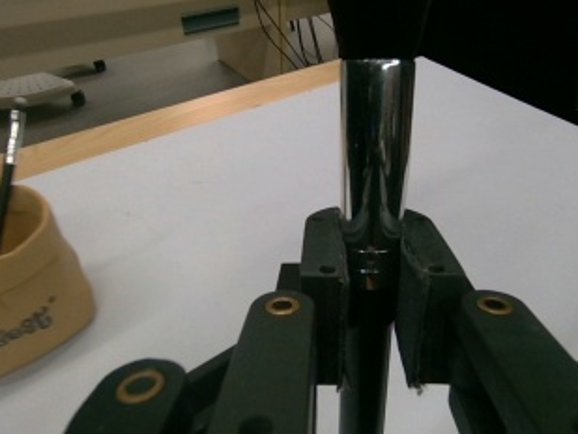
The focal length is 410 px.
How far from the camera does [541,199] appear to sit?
333 mm

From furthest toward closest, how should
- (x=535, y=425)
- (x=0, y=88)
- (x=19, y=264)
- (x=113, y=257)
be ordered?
(x=0, y=88)
(x=113, y=257)
(x=19, y=264)
(x=535, y=425)

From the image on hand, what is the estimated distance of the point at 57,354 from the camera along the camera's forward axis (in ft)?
0.809

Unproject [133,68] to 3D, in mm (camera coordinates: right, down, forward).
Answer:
(-748, -722, 2040)

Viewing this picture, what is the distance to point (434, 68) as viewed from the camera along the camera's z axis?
53.7 centimetres

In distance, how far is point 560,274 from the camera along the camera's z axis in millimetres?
272

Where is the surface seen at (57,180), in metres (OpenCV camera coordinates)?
(-0.200, -0.032, 0.370)

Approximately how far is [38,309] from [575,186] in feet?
1.357

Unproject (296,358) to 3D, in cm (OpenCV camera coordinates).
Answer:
(0.1, 2.0, 5.8)

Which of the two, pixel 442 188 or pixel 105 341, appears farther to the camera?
pixel 442 188

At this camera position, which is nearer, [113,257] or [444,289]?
[444,289]

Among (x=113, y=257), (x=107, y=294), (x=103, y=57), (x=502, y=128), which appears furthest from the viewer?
(x=103, y=57)

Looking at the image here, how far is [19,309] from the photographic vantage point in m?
0.215

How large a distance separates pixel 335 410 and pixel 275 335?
17.4cm

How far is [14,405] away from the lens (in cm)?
22.6

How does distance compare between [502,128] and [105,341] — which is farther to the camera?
[502,128]

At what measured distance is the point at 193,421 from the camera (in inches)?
2.44

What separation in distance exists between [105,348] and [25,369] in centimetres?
4.2

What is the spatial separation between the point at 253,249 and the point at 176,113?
0.877 ft

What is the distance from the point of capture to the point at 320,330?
0.078m

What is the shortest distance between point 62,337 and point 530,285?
29.7 centimetres

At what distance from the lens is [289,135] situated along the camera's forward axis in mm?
418

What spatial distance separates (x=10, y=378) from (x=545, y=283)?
335 mm
